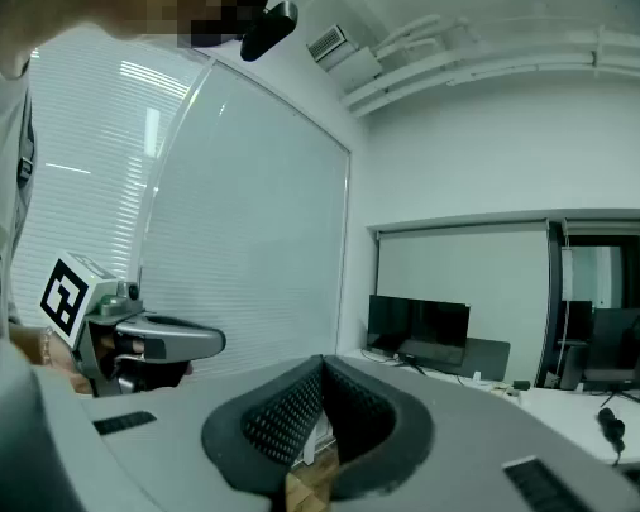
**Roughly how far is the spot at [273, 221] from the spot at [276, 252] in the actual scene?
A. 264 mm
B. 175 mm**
B.

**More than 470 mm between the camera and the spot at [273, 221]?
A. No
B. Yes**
B.

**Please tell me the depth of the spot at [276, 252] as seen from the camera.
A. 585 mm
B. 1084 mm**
B.

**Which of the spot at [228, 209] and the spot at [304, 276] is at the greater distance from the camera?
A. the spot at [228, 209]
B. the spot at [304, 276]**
B.

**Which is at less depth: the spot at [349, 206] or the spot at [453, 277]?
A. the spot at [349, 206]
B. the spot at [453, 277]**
B.

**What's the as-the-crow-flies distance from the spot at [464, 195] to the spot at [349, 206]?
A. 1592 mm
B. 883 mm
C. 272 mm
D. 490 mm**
B.

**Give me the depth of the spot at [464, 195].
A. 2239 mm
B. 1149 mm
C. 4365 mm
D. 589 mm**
B.

